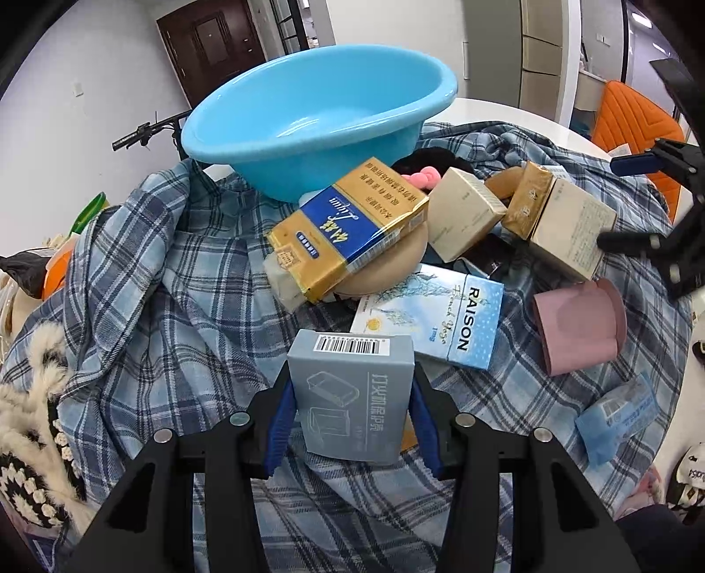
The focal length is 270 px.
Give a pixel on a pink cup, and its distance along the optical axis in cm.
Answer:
(582,326), 13.4 cm

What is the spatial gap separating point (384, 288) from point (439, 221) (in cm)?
6.0

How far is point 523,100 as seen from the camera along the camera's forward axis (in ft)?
3.597

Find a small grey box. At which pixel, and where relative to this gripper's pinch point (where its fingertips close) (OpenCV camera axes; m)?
[353, 397], offset (0.000, 0.004, -0.031)

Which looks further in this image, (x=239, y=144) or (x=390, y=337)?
(x=239, y=144)

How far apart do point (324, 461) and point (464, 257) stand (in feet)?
0.512

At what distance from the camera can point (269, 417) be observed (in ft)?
0.253

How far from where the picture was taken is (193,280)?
0.213 m

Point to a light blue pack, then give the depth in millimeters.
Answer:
(441, 318), 156 millimeters

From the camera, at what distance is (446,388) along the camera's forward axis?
0.159 meters

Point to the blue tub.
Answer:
(309,128)

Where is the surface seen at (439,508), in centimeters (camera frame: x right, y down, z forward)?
(4.3, 10.6, 10.0)

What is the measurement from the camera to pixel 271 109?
1.042 feet

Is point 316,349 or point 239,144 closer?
point 316,349

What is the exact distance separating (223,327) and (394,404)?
0.155 metres

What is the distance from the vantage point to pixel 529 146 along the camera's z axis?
0.238m

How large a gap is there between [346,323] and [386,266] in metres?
0.059

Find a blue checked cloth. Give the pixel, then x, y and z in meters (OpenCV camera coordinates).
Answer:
[154, 287], at (-0.161, -0.009, 0.178)

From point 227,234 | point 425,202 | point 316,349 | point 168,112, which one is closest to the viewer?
point 316,349

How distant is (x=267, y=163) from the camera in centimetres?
19.7

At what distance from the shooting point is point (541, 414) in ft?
0.438

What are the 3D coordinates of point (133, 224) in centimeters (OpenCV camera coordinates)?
(-17.6, -5.9, 15.9)
